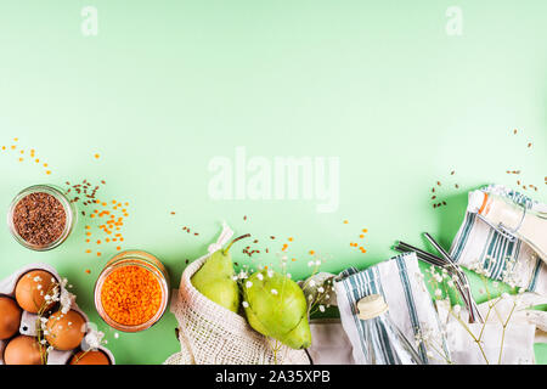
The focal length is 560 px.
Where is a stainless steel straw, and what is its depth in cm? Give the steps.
Location: (461, 277)
Endpoints: (427, 232), (483, 321)
Apparent size = √((483 - 427)² + (321 - 232)²) = 105 px
Physical size ≈ 11.6 cm
Distance from the camera = focal length · physical size / apparent size = 560 · 11.6 / 105 = 61.9 cm
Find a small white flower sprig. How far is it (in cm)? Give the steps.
Location: (457, 311)
Endpoints: (433, 299), (514, 311)
Apparent size = √((514 - 433)² + (311 - 299)²) = 82 px
Physical size ≈ 9.3 cm
Distance from the camera = focal length · physical size / apparent size = 560 · 9.3 / 82 = 63.5 cm
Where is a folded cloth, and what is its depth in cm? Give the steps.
Location: (399, 304)
Endpoints: (343, 272), (449, 353)
Apparent size = √((449 - 343)² + (353 - 272)²) = 133 px
Physical size ≈ 14.5 cm
Distance from the camera = focal length · physical size / apparent size = 560 · 14.5 / 133 = 61.1 cm
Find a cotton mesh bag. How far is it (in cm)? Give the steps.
Location: (220, 327)
Endpoints: (175, 289), (308, 364)
Apparent size = √((308 - 175)² + (364 - 289)²) = 153 px
Physical size ≈ 15.8 cm
Distance from the camera = focal length · physical size / apparent size = 560 · 15.8 / 153 = 57.8 cm
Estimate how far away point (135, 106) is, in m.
0.629
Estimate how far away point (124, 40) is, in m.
0.627
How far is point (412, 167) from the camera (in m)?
0.635
